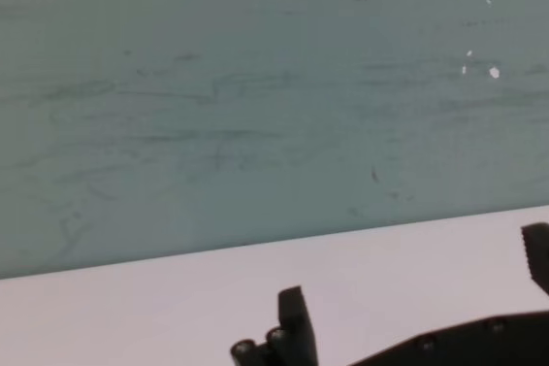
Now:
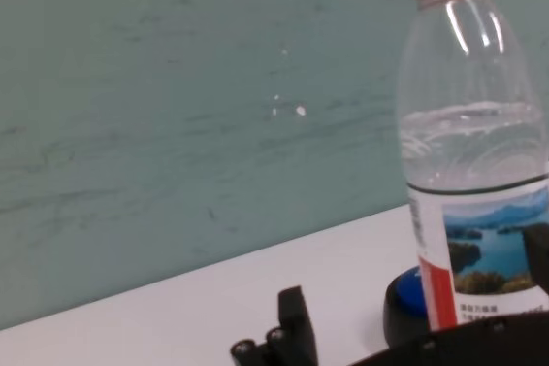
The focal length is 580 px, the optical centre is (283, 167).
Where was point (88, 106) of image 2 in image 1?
[265, 41]
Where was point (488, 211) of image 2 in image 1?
out of view
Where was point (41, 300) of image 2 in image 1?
[192, 236]
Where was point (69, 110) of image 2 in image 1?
[246, 42]
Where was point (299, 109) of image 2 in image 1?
[492, 70]
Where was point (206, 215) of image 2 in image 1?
[368, 175]
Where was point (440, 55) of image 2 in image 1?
out of view
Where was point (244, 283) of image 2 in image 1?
[406, 257]
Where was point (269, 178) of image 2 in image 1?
[444, 144]
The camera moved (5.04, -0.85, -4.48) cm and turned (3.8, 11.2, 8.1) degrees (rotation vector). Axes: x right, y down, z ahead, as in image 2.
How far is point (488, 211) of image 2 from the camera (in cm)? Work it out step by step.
Match in image 1: out of view, so can't triangulate
Estimated depth ≈ 24.0 cm
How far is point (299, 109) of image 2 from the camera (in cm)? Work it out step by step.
Match in image 1: (492, 70)
Lens distortion: small
Without the rotation = (492, 70) rotated by (-3.8, -11.2, -8.1) degrees = (358, 94)
Parallax in x = 358 - 299 = 59 px
Pixels from centre = 358 - 283 = 75 px
Depth = (focal length × move right - pixels from centre × move ahead) / parallax = (580 × 5.04 - 75 × (-4.48)) / 59 = (2923.2 - (-336)) / 59 = 3259.2 / 59 = 55.2 cm
